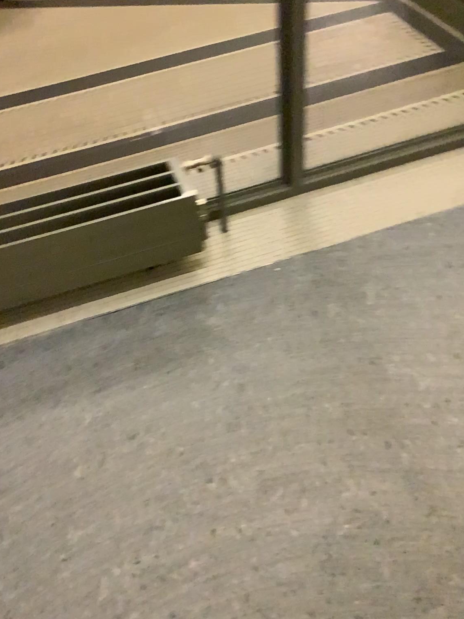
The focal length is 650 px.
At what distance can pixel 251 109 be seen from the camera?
2571mm

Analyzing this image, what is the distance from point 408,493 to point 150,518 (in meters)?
0.55

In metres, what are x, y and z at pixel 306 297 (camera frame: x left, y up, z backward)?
(-0.21, 0.04, -1.84)

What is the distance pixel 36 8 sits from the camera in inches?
140

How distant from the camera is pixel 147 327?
180 cm

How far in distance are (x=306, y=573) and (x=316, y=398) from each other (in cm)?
42

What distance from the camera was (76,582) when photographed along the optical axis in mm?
1340

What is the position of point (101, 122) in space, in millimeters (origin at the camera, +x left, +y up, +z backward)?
(538, 771, -2616)

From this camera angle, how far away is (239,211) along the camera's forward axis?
6.98 feet

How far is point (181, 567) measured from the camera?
1.35 meters

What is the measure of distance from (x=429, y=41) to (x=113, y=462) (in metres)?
2.34

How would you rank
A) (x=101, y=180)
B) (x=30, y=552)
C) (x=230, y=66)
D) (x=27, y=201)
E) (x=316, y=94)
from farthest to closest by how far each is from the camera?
(x=230, y=66) > (x=316, y=94) > (x=101, y=180) > (x=27, y=201) > (x=30, y=552)

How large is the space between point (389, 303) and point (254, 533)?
2.43 ft

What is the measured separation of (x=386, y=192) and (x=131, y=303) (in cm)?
92

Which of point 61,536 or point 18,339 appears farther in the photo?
point 18,339

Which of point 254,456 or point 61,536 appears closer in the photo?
point 61,536

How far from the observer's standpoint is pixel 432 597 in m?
1.28

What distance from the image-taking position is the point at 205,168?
2.12 metres

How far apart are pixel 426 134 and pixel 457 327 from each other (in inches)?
36.4

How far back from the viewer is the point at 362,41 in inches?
115

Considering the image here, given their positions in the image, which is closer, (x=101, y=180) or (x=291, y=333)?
(x=291, y=333)

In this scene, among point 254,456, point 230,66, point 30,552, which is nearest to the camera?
point 30,552

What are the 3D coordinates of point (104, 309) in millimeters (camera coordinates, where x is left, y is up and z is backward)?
(368, 1, -1863)
